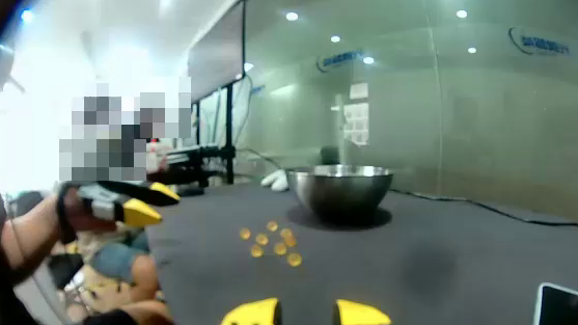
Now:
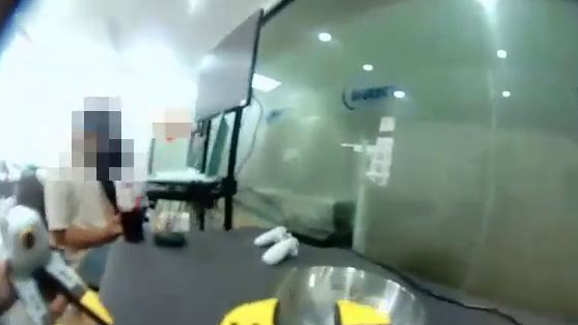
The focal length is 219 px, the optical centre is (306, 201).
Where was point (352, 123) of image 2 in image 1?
[326, 83]
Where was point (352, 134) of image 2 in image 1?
[328, 92]
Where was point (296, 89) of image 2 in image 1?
[275, 64]
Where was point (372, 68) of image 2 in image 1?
[339, 39]
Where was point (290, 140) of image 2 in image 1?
[275, 107]
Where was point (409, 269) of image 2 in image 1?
[390, 188]
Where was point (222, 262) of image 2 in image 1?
[240, 195]
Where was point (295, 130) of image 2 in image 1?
[278, 98]
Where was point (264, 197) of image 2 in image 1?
[258, 161]
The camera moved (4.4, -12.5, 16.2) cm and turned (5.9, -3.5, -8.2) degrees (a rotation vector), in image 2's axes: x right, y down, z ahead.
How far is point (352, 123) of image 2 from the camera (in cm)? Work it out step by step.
Same point in image 1: (326, 83)
Lens distortion: too large to triangulate
Depth by eye ≈ 73.7 cm
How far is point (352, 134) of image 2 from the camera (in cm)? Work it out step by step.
Same point in image 1: (328, 92)
Lens distortion: too large to triangulate
Depth by eye ≈ 74.1 cm
